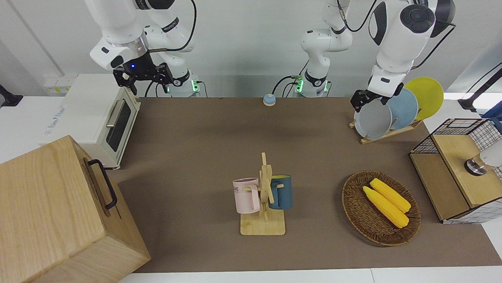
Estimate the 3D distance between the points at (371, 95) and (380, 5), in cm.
24.8
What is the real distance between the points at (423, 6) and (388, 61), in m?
0.12
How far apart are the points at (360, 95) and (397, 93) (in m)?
0.14
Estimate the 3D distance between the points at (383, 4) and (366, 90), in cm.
23.3
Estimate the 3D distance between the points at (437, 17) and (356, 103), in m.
0.28
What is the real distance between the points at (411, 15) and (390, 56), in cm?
9.3
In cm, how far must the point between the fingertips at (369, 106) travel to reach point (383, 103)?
4.5
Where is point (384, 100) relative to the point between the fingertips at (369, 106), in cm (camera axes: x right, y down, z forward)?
4.1, -1.7, -1.7
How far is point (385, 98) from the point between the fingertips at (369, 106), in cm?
5.2
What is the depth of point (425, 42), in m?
0.54
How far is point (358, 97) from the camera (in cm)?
73.6
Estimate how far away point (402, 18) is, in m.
0.52
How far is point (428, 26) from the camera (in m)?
0.51
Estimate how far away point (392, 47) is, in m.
0.56
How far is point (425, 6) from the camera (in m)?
0.52
